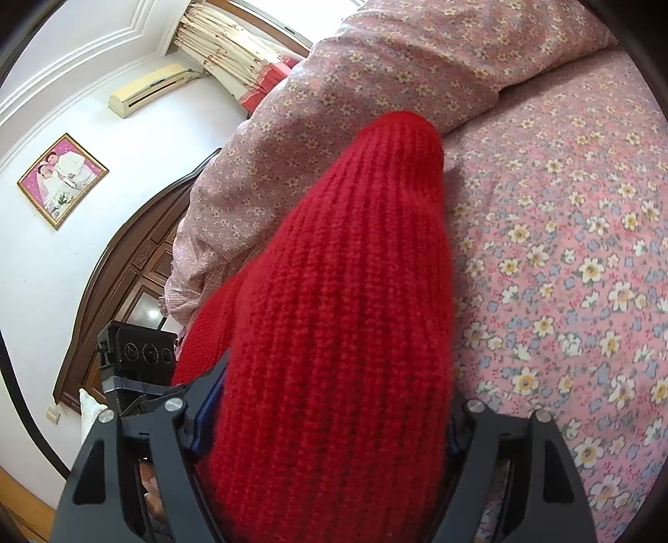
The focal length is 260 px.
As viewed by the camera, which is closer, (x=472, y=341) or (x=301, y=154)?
(x=472, y=341)

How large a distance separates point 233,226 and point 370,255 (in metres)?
0.288

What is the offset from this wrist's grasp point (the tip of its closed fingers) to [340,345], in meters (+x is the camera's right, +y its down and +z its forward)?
(0.003, -0.021, -0.065)

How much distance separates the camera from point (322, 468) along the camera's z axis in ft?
0.172

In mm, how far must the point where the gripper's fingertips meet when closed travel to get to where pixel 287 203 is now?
195

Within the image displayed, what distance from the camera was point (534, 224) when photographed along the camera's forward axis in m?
0.091

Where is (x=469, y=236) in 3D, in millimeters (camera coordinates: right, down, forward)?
(82, -28, 126)

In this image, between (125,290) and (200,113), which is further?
(200,113)

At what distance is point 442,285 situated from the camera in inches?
3.37

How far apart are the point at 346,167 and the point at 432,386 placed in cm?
9.0

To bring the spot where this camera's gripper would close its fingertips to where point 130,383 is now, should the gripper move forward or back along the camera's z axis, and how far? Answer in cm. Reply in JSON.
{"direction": "forward", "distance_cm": 2.7}

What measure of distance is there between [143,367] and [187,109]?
242.1 centimetres

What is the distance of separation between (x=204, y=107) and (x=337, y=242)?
2.574 metres

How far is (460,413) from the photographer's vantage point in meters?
0.068

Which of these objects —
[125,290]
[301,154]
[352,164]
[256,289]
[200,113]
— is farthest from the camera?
[200,113]

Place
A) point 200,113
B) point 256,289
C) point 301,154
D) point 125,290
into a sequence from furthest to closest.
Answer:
point 200,113 → point 125,290 → point 301,154 → point 256,289

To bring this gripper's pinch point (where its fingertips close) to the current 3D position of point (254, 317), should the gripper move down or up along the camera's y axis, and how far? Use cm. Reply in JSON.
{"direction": "up", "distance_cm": 2.7}

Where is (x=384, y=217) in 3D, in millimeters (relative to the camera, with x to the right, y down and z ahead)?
(21, -23, 83)

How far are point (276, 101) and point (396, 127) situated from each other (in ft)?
0.527

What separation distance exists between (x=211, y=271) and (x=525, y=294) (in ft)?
1.399

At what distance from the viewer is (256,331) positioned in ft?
0.235

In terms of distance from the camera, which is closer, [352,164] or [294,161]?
[352,164]

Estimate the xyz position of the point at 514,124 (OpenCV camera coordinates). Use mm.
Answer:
(144, -121, 123)

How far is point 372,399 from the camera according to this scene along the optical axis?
60 mm

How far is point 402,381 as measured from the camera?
0.062 m

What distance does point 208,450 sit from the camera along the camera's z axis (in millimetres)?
62

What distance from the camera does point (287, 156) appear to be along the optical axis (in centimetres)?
23.5
